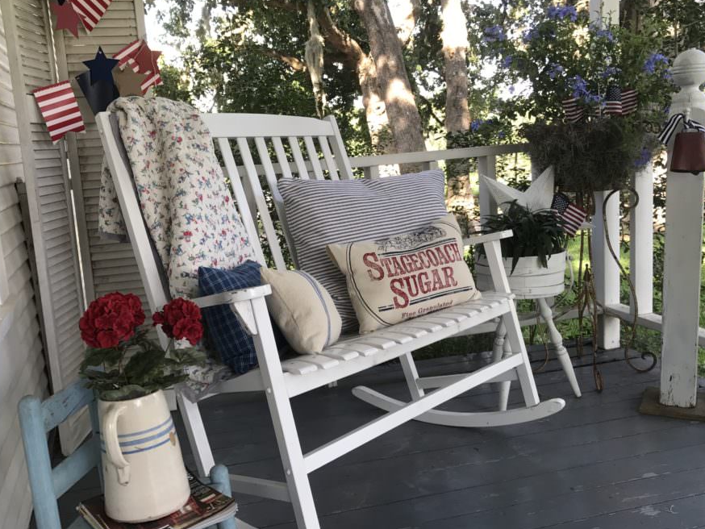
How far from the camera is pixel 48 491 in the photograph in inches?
48.9

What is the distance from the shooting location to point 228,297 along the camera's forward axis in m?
1.51

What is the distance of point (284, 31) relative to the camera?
790 cm

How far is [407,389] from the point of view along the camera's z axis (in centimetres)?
275

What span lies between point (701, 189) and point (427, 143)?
7.81 metres

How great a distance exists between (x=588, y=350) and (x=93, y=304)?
244 cm

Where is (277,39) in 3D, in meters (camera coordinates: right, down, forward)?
(-0.89, -2.66, 8.02)

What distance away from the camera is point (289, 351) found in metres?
1.93

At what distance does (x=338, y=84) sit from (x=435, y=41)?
1327mm

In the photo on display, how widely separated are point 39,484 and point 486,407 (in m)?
1.66

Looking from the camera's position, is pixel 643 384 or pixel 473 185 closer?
pixel 643 384

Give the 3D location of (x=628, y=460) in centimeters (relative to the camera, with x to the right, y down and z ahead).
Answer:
(83, 59, 202)

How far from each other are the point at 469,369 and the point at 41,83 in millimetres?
2034

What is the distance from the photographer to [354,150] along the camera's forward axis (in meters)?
8.62

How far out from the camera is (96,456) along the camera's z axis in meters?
1.40

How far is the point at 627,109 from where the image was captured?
8.28 ft

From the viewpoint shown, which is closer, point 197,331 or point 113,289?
point 197,331

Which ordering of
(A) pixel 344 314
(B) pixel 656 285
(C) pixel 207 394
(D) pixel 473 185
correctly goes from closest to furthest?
1. (C) pixel 207 394
2. (A) pixel 344 314
3. (B) pixel 656 285
4. (D) pixel 473 185

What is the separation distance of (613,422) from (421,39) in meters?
7.01

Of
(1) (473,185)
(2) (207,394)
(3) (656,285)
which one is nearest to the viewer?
(2) (207,394)

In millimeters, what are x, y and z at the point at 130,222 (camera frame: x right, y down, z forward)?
(-603, -115, 1827)

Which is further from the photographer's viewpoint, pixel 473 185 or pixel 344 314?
pixel 473 185

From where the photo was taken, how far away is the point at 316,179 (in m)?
2.37
